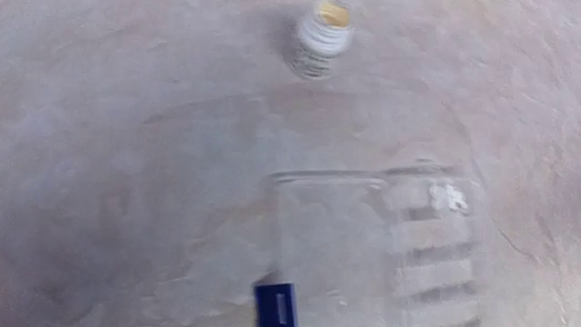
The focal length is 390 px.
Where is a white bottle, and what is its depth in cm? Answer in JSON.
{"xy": [323, 32], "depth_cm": 19.2}
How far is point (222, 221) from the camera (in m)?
0.20
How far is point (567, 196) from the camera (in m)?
0.28
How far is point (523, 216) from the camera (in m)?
0.26
